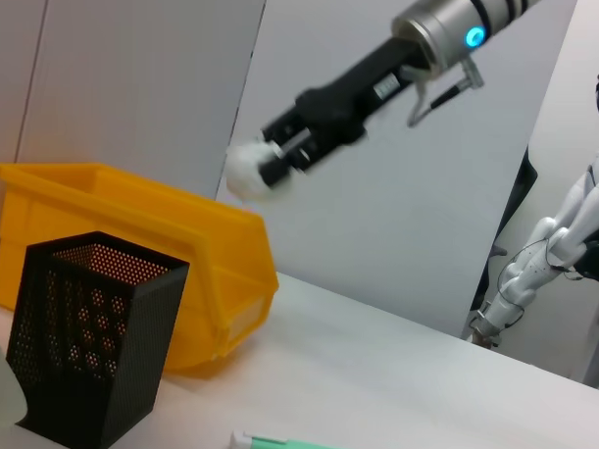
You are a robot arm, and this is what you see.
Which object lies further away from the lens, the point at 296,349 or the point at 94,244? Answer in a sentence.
Between the point at 296,349 and the point at 94,244, the greater distance from the camera belongs to the point at 296,349.
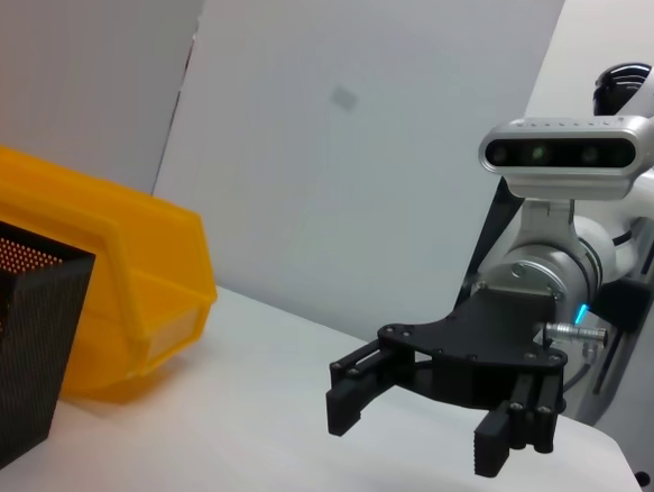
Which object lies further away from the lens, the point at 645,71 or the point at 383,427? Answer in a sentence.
Between the point at 645,71 and the point at 383,427, the greater distance from the camera belongs to the point at 645,71.
